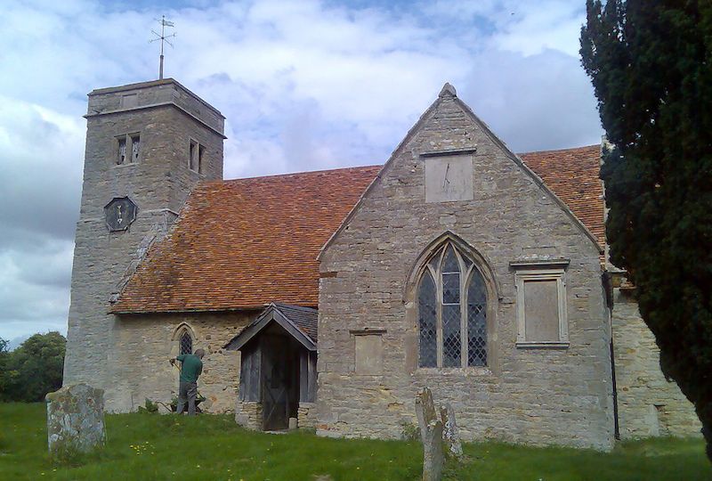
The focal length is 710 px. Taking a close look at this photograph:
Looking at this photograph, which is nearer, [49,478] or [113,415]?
[49,478]

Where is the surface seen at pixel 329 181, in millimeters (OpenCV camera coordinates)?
(-922, -2077, 24812)

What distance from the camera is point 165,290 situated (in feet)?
71.2

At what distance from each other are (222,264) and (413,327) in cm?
812

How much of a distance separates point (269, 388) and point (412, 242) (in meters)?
5.79

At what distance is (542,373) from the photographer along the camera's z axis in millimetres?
15070

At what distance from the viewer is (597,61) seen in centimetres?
1124

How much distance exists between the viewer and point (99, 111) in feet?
85.9

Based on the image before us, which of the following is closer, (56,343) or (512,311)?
(512,311)

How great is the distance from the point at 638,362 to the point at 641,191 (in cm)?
908

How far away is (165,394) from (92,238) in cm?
704

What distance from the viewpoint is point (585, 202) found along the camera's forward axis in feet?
60.8

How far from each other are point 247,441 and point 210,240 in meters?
10.2

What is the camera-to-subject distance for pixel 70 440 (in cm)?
1237

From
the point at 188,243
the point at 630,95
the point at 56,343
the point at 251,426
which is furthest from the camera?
the point at 56,343

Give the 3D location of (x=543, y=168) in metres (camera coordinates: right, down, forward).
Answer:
(5.55, -2.12, 20.95)

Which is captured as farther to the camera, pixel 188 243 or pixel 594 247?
pixel 188 243

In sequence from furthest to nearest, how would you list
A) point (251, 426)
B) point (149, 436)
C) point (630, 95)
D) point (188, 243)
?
point (188, 243) → point (251, 426) → point (149, 436) → point (630, 95)

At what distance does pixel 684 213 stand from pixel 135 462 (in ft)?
31.0

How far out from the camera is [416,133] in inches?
661

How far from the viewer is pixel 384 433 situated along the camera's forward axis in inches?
624

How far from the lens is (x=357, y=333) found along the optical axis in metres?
16.5

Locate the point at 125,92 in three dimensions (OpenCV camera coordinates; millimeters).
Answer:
(-8509, -5460, 26047)
